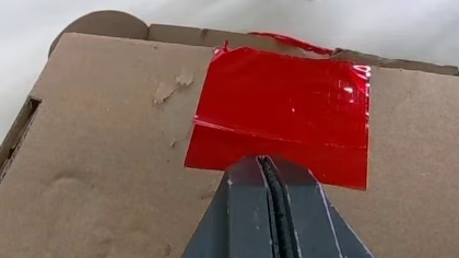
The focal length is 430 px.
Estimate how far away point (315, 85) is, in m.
0.12
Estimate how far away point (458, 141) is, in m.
0.11
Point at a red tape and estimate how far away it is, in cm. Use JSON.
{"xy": [284, 114], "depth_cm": 11.6}
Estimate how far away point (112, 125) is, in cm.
11.4
